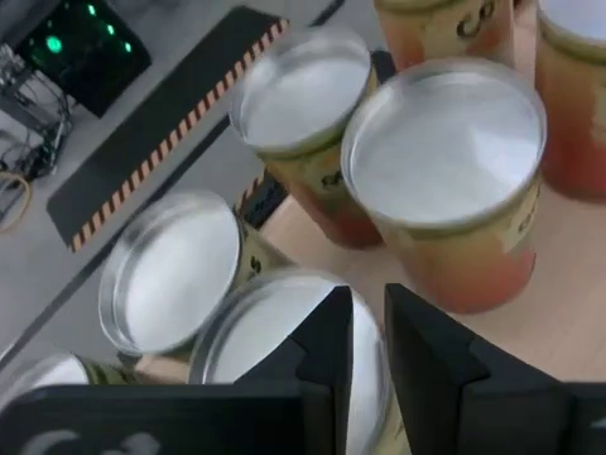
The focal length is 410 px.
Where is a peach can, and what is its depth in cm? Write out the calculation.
Position in the image: (434, 29)
Endpoints: (385, 35), (513, 35)
Size in pixels = 513 - 385 = 128 px
True size: about 6.4 cm
Depth = focal length * true size / size in pixels = 410 * 6.4 / 128 = 20.5 cm
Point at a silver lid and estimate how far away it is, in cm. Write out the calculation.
Position in the image: (171, 266)
Endpoints: (117, 348), (219, 196)
Size in pixels = sqrt((219 - 117)^2 + (348 - 196)^2) = 183 px
True size: about 6.9 cm
Depth = focal length * true size / size in pixels = 410 * 6.9 / 183 = 15.5 cm
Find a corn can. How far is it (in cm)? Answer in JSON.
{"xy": [446, 196], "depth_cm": 12.9}
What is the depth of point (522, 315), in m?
0.199
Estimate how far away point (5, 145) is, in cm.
246.7
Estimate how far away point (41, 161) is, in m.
2.245
